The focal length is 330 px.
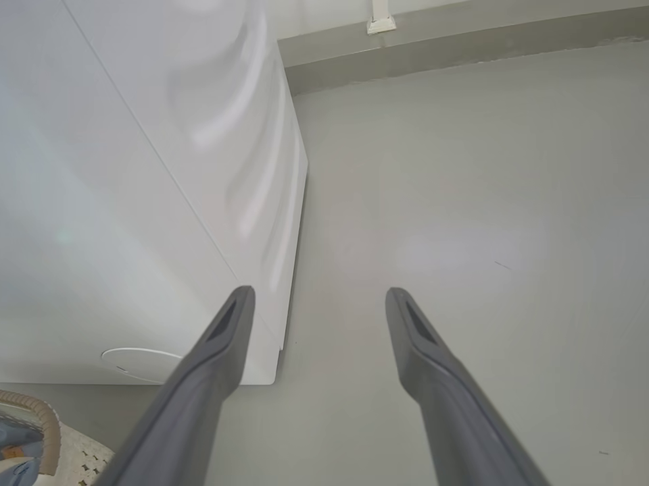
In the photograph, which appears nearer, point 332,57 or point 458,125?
point 458,125

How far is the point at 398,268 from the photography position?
450 mm

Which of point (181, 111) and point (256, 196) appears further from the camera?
point (256, 196)

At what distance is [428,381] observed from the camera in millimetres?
76

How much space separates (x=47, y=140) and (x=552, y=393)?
40.8 centimetres

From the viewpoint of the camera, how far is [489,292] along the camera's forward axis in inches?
15.48

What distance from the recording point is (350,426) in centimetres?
32.1

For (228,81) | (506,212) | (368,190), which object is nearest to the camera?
(228,81)

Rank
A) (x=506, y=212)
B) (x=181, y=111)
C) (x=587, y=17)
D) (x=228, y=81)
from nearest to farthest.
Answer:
(x=181, y=111), (x=228, y=81), (x=506, y=212), (x=587, y=17)

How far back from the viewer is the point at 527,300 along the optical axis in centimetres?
37.6

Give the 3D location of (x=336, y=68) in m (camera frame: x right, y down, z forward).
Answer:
(0.030, -0.439, 0.873)

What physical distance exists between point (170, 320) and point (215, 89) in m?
0.196

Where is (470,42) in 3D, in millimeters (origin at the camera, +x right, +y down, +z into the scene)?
(335, -459, 801)

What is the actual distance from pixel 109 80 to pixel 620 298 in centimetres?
48.2

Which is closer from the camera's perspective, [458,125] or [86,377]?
[86,377]

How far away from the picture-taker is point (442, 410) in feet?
0.227

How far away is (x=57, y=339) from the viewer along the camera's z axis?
0.287m

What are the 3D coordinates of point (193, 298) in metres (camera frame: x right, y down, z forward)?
(-0.088, 0.038, 0.220)

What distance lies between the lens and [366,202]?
56.4 centimetres

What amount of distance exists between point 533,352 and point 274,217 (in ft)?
1.047

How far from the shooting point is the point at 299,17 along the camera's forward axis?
38.87 inches

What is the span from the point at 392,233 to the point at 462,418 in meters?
0.445

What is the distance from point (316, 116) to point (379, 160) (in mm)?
270
